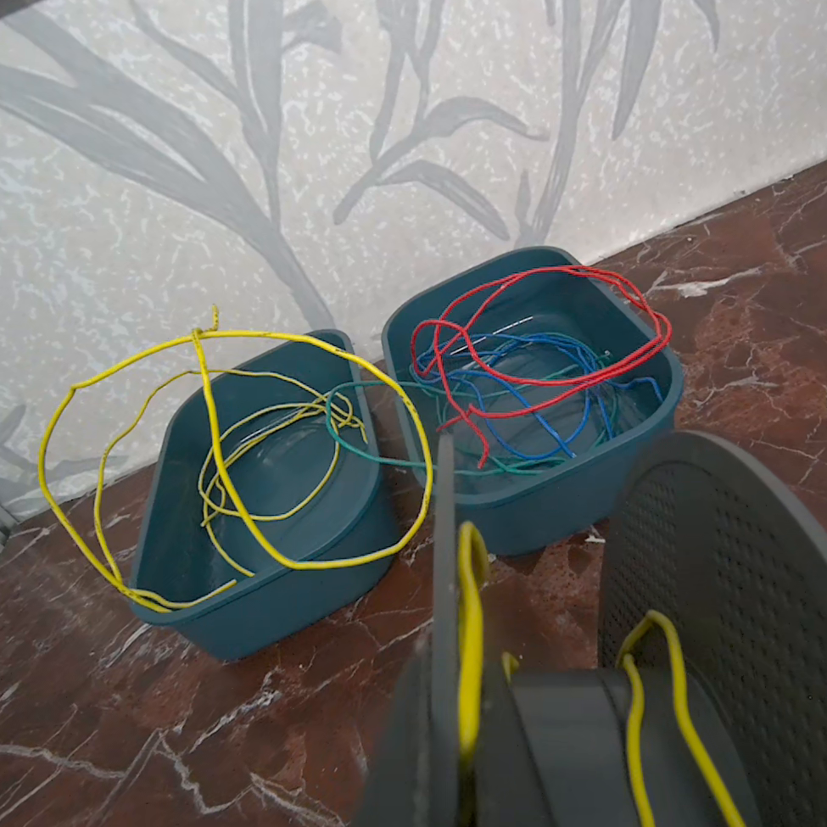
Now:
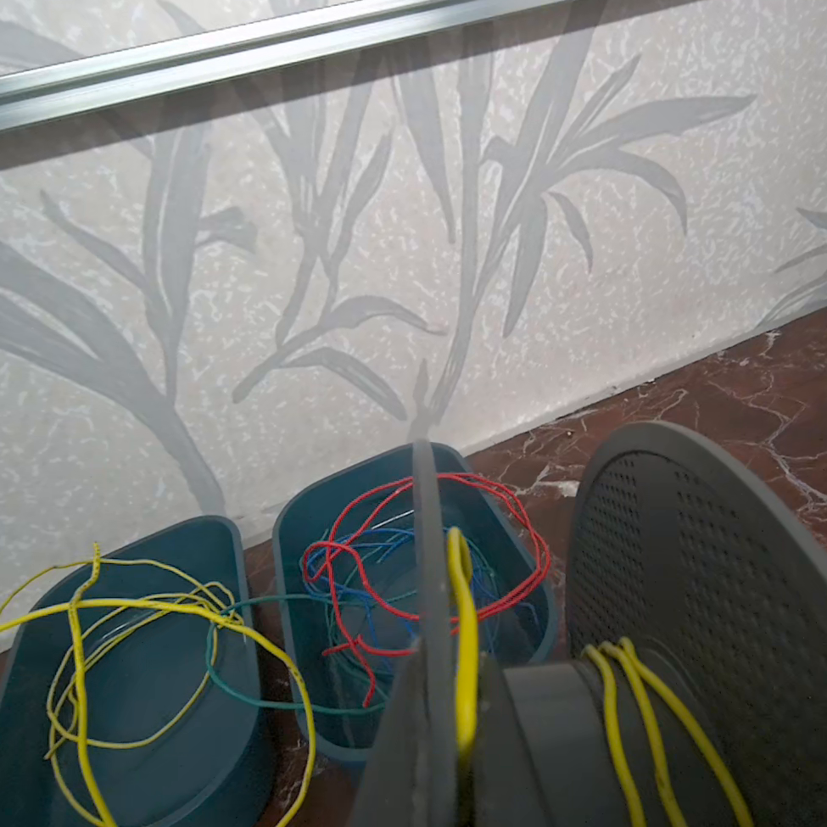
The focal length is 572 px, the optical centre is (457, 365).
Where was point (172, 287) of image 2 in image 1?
[265, 100]
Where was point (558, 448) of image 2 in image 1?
[677, 254]
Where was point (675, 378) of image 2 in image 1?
[820, 171]
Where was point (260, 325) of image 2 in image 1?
[354, 137]
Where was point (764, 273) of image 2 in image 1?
out of view
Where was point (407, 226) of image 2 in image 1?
[500, 8]
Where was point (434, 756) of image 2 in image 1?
on the gripper
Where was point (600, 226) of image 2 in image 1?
out of view
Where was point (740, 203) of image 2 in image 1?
out of view
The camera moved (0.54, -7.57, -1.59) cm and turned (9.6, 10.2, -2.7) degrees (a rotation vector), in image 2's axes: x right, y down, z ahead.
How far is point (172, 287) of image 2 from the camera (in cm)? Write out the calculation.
Match in image 1: (265, 100)
Lens distortion: small, but non-square pixels can throw off triangulation
Depth ≈ 48.9 cm
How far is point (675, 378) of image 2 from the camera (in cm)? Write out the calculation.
Match in image 1: (820, 171)
Lens distortion: small, but non-square pixels can throw off triangulation
Depth ≈ 63.9 cm
